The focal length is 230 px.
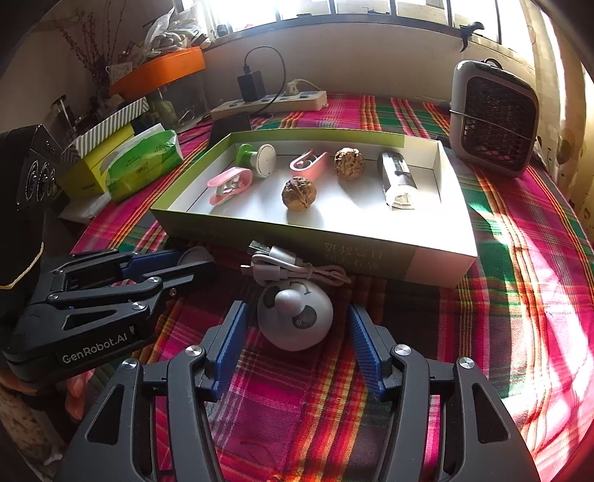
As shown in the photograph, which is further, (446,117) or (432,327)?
(446,117)

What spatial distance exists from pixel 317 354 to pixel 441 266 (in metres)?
0.085

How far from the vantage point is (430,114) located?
332 millimetres

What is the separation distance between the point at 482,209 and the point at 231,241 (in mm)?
226

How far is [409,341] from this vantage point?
0.110 m

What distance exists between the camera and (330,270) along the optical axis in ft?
0.435

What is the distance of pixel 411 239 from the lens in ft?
0.499

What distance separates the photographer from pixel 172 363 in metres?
0.066

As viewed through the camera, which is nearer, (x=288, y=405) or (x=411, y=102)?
(x=288, y=405)

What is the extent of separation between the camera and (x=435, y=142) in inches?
7.01

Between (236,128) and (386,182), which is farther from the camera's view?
(236,128)

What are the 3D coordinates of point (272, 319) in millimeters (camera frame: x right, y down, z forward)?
(-12, 38, 117)

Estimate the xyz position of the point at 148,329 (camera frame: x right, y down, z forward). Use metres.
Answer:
(-0.063, 0.035, 0.079)

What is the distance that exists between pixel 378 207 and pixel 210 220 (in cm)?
13.1

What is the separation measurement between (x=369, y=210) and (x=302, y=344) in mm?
119

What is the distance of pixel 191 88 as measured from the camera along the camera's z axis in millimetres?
466

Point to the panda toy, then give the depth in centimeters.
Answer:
(295, 319), 11.2 centimeters

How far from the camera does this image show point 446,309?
0.379 ft
